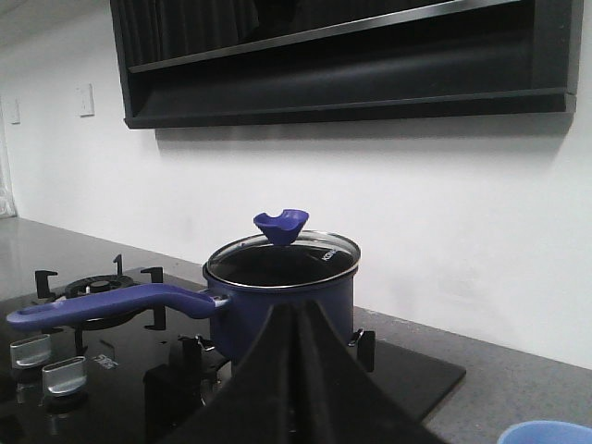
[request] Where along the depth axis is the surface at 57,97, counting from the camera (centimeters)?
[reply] Roughly 138.9 cm
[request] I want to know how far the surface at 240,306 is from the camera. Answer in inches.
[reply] Roughly 16.9 in
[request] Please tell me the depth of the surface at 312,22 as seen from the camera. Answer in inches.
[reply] Roughly 27.5 in
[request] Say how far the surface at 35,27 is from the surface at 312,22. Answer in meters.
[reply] Roughly 1.139 m
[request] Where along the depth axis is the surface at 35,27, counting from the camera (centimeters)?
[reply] Roughly 141.6 cm
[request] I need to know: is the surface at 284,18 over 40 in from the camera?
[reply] No
